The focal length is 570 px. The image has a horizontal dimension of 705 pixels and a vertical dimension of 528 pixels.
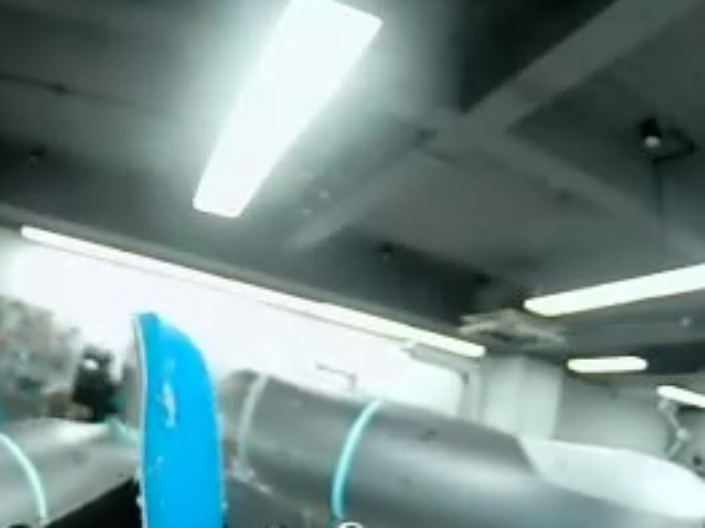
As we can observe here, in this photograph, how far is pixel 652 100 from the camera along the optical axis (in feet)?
8.375

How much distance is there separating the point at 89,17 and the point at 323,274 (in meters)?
2.883

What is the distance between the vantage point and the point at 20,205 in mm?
3922

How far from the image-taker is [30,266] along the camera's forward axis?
414.6cm

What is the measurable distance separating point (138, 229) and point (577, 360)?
445.9 centimetres

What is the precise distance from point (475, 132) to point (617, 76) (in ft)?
2.644

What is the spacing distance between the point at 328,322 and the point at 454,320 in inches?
44.93

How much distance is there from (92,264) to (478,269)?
3.208 meters

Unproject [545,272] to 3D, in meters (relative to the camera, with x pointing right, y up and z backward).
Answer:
(1.596, -0.056, -4.460)

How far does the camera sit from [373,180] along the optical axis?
3.237 meters

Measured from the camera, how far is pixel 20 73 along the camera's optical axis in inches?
113.33

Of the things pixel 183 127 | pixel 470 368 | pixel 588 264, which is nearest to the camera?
pixel 183 127

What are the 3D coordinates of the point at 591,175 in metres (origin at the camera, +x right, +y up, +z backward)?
(1.295, 0.455, -2.812)

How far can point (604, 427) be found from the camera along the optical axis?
18.403ft

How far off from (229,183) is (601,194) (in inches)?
81.07

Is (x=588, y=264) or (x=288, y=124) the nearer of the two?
(x=288, y=124)

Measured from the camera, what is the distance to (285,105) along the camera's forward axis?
84.57 inches

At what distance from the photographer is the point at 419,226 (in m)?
4.134

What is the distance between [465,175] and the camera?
3.301 metres

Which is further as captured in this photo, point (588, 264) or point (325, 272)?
point (325, 272)

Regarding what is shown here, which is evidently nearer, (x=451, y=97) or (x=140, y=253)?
(x=451, y=97)

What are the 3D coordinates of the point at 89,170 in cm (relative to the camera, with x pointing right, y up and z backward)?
(-203.3, 76.1, -407.8)

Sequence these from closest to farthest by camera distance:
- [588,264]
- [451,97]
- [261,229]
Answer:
[451,97] → [588,264] → [261,229]
